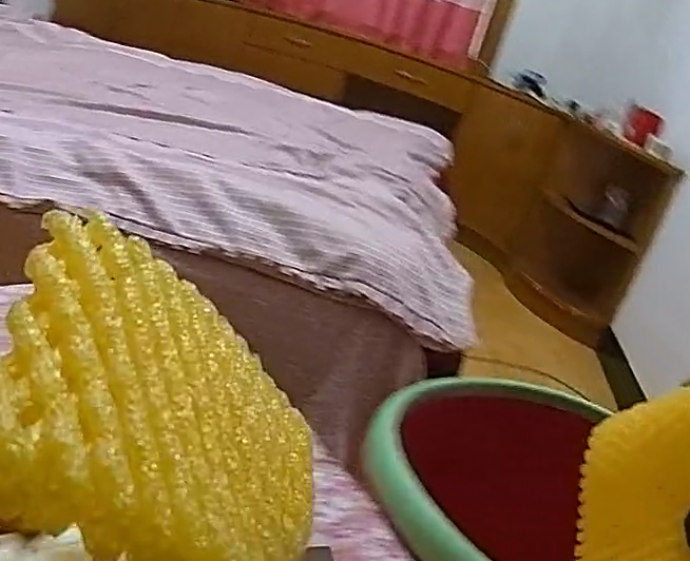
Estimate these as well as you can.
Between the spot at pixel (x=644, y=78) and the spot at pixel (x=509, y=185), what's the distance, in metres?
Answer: 1.02 metres.
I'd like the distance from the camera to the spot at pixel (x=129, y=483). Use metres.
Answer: 0.07 metres.
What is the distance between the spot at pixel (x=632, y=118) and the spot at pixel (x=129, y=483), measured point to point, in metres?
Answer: 2.97 metres.
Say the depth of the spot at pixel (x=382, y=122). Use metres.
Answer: 2.18 metres.
